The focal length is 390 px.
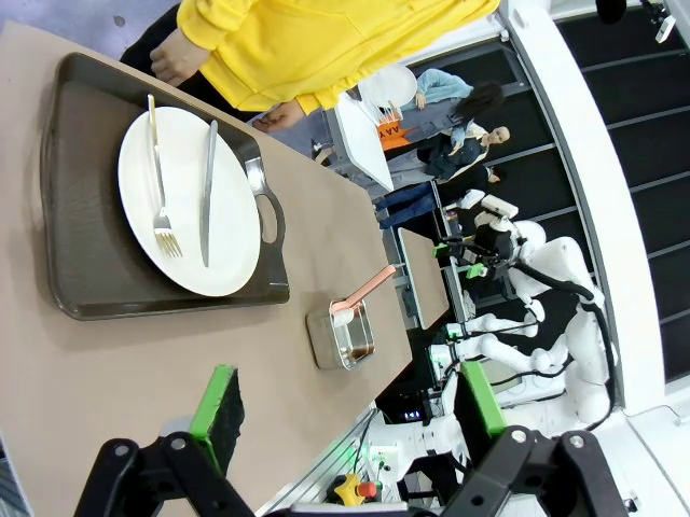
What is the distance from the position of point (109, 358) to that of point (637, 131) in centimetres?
474.7

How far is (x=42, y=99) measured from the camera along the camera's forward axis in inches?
11.35

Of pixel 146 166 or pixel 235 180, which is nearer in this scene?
pixel 146 166

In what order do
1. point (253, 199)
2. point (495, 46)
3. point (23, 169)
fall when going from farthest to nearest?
point (495, 46)
point (253, 199)
point (23, 169)

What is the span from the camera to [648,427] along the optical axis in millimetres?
2822

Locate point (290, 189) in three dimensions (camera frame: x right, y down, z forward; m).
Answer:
(-0.105, -0.150, 0.765)

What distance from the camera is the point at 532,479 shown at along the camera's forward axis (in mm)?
94

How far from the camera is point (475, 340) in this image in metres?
2.121

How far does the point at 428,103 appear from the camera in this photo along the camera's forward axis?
2.950 m

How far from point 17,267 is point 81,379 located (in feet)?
0.368

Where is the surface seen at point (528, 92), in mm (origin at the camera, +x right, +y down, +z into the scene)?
(2123, -1973, 3846)

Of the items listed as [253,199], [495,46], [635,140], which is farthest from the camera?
[495,46]

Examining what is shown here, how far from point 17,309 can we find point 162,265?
6.58 inches

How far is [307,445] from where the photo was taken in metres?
0.574

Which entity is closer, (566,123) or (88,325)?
(88,325)

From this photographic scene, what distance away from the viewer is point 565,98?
3.506 m

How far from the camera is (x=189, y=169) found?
0.471 meters

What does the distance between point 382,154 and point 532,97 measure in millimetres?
3187

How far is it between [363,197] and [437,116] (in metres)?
2.151

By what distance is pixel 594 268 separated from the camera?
12.229 feet

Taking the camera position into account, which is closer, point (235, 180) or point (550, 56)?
point (235, 180)

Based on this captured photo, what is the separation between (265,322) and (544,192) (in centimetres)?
423.0

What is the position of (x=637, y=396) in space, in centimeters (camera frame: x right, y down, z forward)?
(325.9, 146.9, 329.2)
